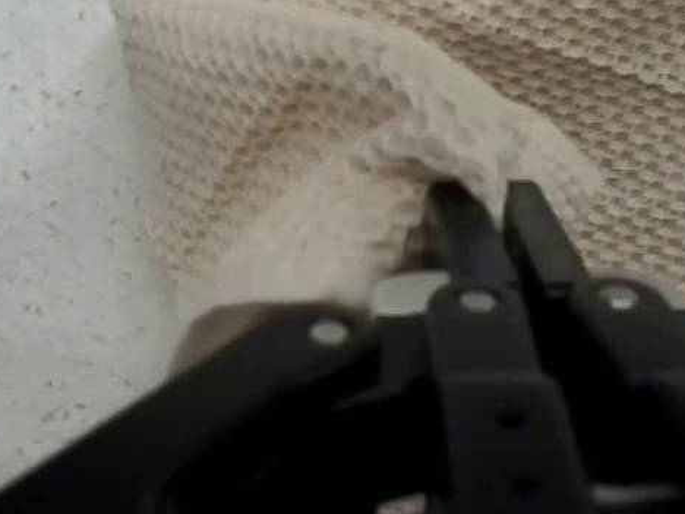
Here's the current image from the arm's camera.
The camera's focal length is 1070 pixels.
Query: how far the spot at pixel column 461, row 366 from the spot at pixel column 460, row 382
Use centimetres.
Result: 0.7 centimetres
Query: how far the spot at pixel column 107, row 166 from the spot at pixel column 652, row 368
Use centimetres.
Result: 20.6 centimetres
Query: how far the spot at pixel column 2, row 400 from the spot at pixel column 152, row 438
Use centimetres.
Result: 22.4 centimetres
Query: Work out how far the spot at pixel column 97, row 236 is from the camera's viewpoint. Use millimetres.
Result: 298 millimetres
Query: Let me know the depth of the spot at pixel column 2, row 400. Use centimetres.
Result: 31.1 centimetres
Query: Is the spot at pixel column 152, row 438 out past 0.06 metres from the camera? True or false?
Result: True
